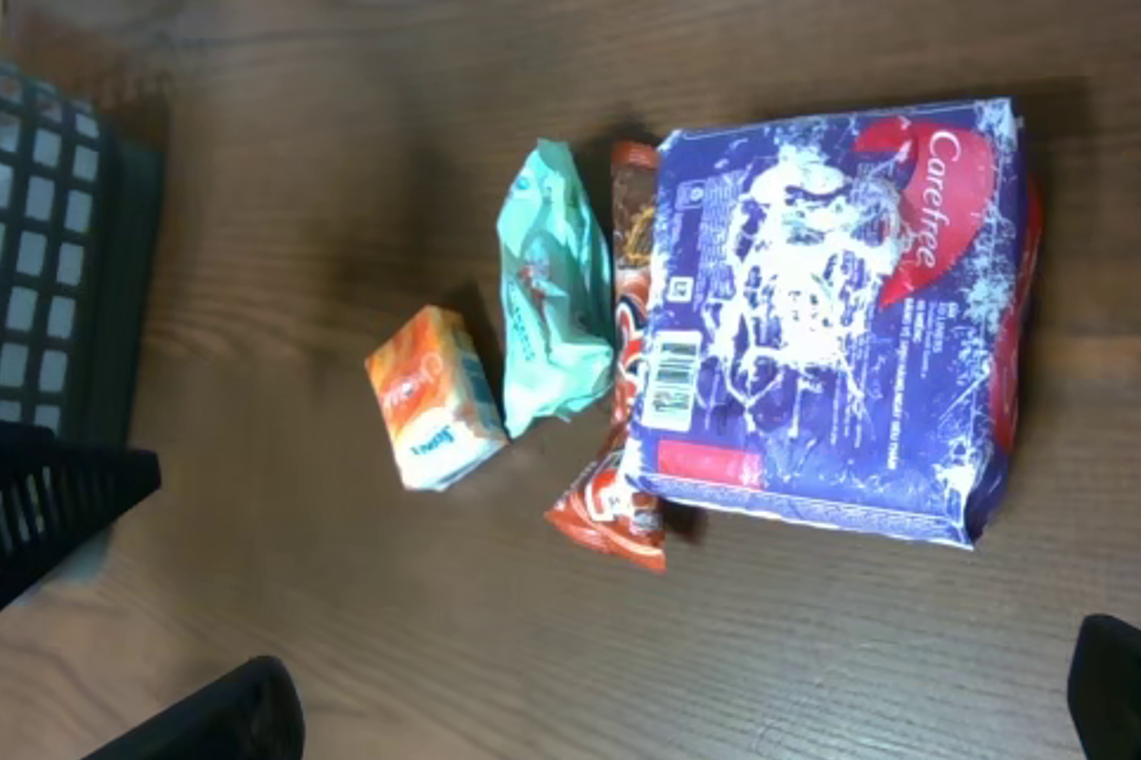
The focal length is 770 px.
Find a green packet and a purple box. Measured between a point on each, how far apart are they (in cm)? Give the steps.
Green packet: at (555, 256), depth ≈ 31.7 cm
Purple box: at (843, 261), depth ≈ 22.2 cm
Gap across the image ≈ 9.9 cm
Depth gap = 31.7 − 22.2 = 9.5 cm
Straight-line distance = √(gap across the image² + depth gap²) = √(9.9² + 9.5²) = 13.7 cm
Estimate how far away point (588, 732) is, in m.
0.320
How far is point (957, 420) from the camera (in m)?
0.207
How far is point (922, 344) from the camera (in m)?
0.213
